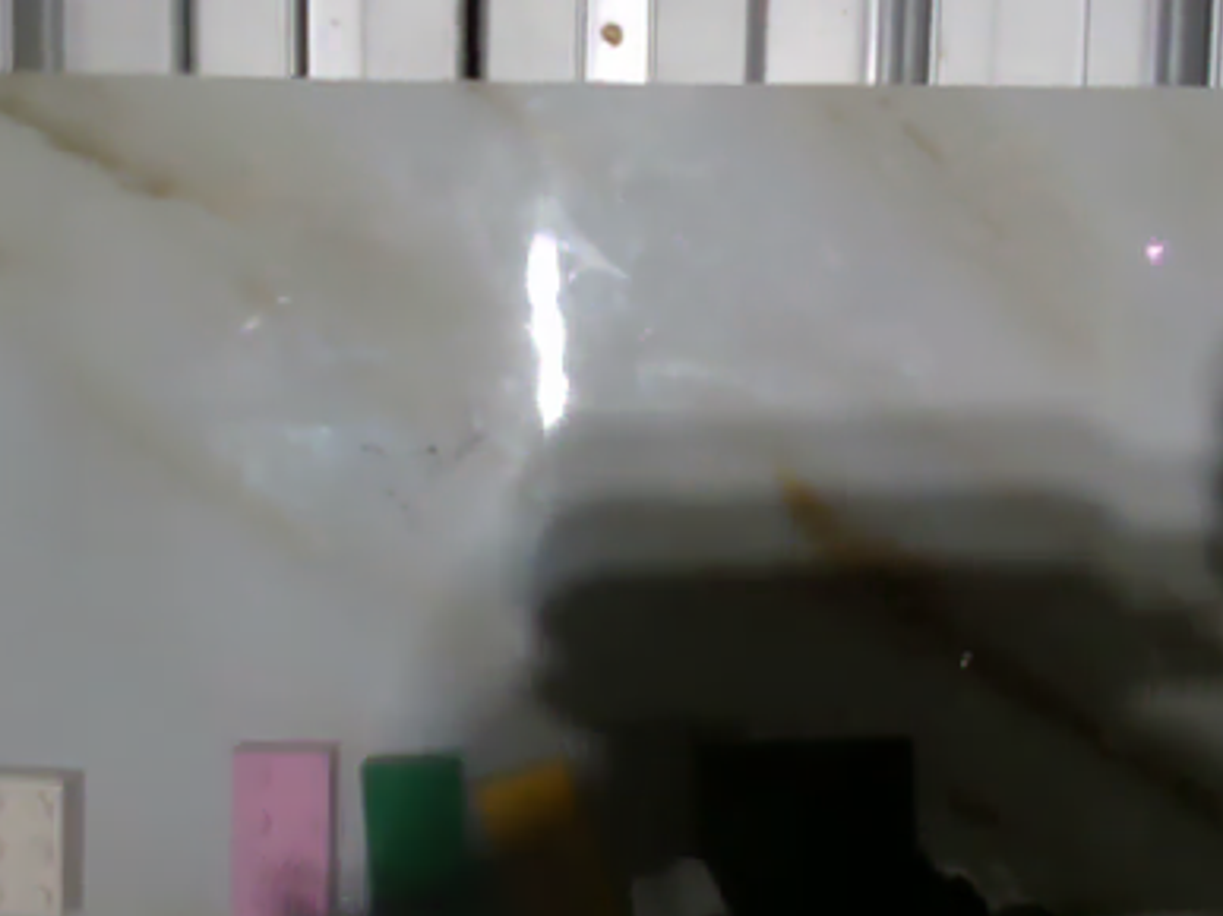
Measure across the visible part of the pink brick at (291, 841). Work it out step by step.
Physical size ≈ 1.6 cm
Endpoints: (235, 841), (333, 841)
Size in the image = 333 − 235 = 98 px
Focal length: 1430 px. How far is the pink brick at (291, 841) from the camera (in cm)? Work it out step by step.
Depth = focal length × physical size / size in the image = 1430 × 1.6 / 98 = 23.3 cm
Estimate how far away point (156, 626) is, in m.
0.240
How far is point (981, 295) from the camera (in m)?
0.235
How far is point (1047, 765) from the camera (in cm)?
24.2
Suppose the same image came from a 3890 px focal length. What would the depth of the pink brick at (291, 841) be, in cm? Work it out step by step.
Depth = focal length × physical size / size in the image = 3890 × 1.6 / 98 = 63.5 cm
